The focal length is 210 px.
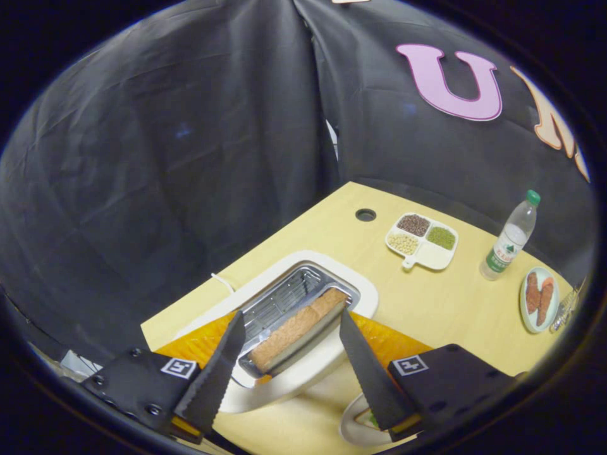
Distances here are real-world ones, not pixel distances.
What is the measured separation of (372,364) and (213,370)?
0.071 m

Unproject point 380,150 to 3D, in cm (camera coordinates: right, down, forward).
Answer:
(25.1, -29.0, 59.7)

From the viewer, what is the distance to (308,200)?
72.3cm

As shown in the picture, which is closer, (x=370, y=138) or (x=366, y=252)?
(x=366, y=252)

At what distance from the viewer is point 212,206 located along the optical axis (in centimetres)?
56.5

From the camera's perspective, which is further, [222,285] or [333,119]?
[333,119]

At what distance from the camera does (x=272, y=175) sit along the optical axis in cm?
63.2

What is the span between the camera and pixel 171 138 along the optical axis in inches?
15.60

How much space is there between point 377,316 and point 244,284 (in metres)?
0.255

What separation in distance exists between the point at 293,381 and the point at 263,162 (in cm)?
60.9

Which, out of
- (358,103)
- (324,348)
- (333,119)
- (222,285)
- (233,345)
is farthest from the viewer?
(333,119)

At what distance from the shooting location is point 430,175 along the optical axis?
0.542 metres

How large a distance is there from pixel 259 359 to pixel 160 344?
1.118 ft

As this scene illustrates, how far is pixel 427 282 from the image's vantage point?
0.325 metres

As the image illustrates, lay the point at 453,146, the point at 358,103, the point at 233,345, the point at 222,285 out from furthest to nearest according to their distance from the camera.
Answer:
1. the point at 358,103
2. the point at 453,146
3. the point at 222,285
4. the point at 233,345

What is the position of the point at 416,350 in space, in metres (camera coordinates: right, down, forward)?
(0.056, 0.068, 0.073)

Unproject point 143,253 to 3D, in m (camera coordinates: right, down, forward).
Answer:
(-0.465, 0.082, 0.469)

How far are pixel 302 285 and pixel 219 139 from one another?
49.6 centimetres

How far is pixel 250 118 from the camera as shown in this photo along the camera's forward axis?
49.7 centimetres

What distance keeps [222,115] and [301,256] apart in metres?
0.497

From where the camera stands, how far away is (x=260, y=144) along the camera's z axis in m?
0.555

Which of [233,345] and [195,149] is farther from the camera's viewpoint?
[195,149]

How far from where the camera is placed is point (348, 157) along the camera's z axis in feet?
2.176
